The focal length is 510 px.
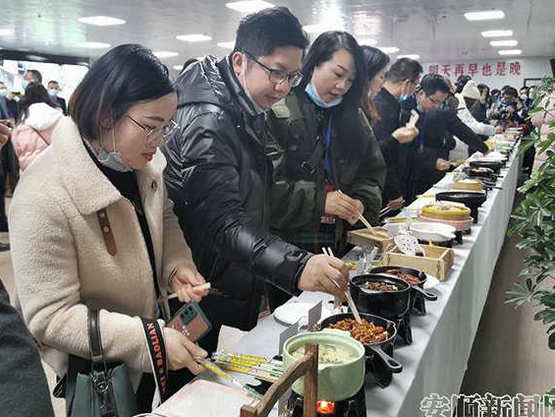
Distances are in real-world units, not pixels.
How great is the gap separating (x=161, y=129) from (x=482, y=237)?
193 centimetres

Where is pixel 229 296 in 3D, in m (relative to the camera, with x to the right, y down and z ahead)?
(-0.15, 0.27, 1.57)

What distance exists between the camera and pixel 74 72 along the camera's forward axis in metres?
14.1

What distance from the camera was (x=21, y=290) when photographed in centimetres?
101

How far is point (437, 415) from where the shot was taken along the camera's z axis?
4.29 ft

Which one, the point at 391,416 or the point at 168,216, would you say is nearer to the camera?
the point at 391,416

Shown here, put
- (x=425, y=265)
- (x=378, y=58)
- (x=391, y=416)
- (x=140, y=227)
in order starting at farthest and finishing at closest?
(x=378, y=58), (x=425, y=265), (x=140, y=227), (x=391, y=416)

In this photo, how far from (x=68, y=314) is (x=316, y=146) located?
1.19 metres

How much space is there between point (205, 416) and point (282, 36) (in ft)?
3.38

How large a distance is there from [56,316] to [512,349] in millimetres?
2646

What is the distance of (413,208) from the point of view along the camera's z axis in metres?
2.73

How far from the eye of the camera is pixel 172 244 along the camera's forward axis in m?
1.34

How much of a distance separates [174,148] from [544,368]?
2332mm

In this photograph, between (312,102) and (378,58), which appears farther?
(378,58)

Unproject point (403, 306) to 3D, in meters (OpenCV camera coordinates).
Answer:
(0.32, 0.25, 1.29)

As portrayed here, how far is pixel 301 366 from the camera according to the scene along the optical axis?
75 centimetres

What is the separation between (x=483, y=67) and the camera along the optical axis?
15.6 m

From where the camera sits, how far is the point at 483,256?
262cm

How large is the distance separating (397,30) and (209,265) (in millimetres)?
9139

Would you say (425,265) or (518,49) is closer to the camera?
(425,265)

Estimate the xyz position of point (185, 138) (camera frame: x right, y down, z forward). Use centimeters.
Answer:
(-25, -19, 137)

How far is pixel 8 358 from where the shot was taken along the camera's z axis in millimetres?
509

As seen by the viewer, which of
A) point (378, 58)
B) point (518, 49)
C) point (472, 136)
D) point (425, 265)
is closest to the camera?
point (425, 265)
